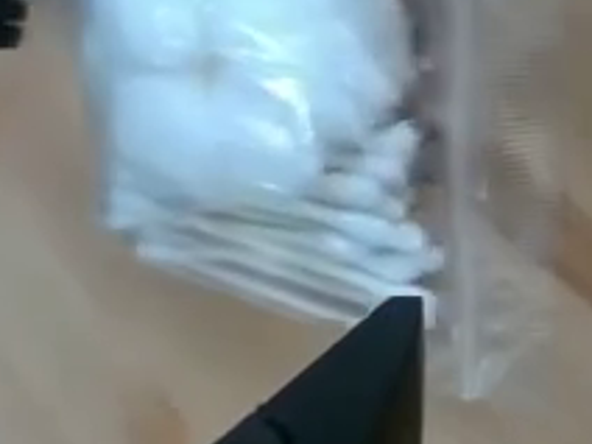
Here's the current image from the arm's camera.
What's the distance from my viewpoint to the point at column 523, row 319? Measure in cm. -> 14.5
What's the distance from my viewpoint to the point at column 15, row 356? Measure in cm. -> 27.9
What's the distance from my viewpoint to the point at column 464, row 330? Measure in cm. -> 15.5
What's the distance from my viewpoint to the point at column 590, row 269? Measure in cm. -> 13.5
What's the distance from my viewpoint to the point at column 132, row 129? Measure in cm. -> 16.4
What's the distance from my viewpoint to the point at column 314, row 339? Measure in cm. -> 18.4
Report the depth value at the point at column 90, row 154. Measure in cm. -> 23.8
